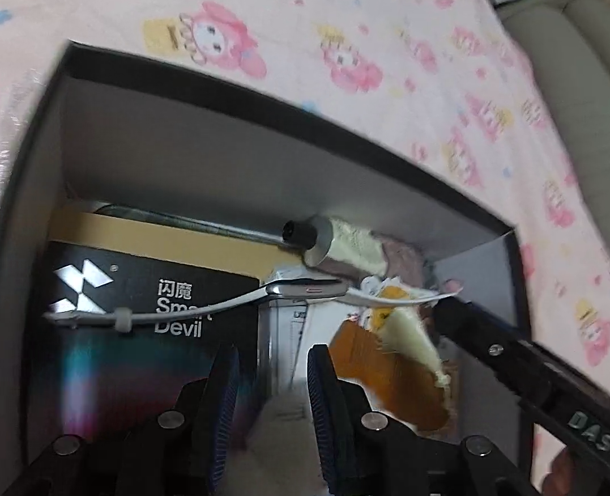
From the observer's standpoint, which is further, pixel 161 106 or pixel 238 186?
pixel 238 186

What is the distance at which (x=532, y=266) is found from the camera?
16.51 inches

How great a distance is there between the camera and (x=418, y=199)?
0.637 feet

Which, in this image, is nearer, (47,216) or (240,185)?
(47,216)

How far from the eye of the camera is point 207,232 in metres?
0.193

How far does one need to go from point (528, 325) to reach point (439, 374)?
7.8 cm

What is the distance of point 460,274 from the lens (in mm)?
277

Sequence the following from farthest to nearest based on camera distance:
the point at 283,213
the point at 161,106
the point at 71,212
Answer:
the point at 283,213 > the point at 71,212 > the point at 161,106

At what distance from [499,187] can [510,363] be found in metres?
0.402

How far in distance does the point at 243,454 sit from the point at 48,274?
0.359 ft

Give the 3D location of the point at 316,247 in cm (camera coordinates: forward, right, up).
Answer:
(19.6, 0.6, 0.0)

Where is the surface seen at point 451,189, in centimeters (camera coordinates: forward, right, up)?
(18.6, 8.4, 3.4)

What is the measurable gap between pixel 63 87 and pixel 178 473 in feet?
0.397

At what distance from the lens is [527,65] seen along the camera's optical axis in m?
0.728

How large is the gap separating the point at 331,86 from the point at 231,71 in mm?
106

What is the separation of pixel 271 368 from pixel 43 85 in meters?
0.152

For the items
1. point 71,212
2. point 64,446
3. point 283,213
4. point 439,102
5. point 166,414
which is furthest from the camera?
point 439,102

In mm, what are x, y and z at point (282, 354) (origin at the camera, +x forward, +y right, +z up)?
(168, -11, -53)

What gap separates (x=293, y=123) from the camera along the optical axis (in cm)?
13.5

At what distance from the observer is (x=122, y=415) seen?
0.114m

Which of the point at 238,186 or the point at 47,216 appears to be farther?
the point at 238,186

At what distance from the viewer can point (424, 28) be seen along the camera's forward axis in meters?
0.499

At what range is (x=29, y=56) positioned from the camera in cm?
14.4
